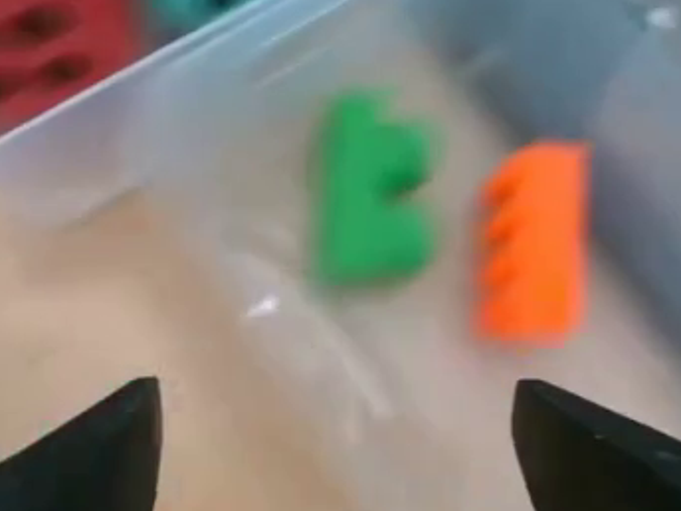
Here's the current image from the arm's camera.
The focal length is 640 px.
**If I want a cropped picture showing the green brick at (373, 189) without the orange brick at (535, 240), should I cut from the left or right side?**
right

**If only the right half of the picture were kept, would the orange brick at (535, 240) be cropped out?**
no

